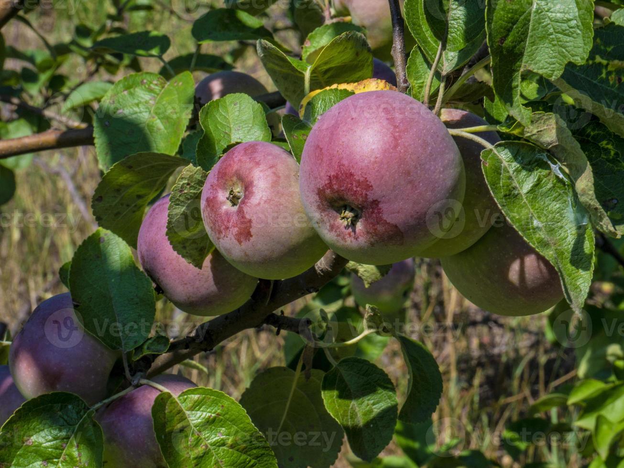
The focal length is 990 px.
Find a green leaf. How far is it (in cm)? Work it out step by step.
Location: (543, 212)
Edges: (501, 143), (588, 290)
Span in the image = √((588 − 501)² + (290 − 143)²) = 171 px
True span ≈ 7.2 cm
Depth = focal length × true span / span in the image = 990 × 7.2 / 171 = 41.7 cm
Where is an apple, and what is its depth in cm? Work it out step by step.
Location: (378, 175)
Edges: (358, 261), (398, 92)
Span in the image = √((398 − 358)² + (261 − 92)²) = 174 px
True span ≈ 7.3 cm
Depth = focal length × true span / span in the image = 990 × 7.3 / 174 = 41.5 cm
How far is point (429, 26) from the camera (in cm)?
45.3
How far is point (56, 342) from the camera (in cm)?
53.7
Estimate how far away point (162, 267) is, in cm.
52.0
